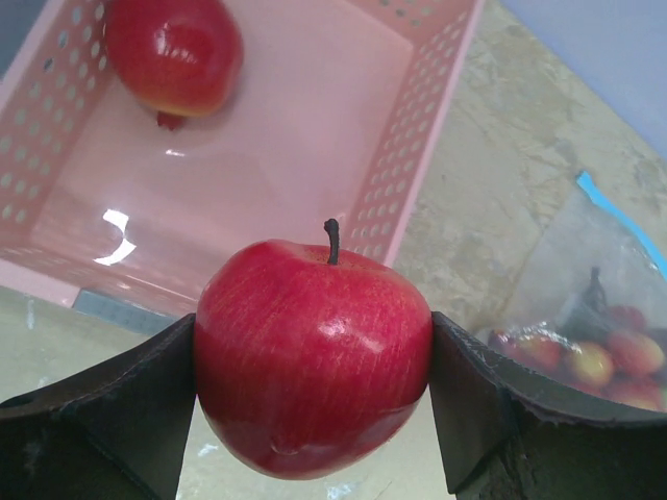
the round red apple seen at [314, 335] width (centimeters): 6.9
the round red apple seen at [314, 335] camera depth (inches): 4.0
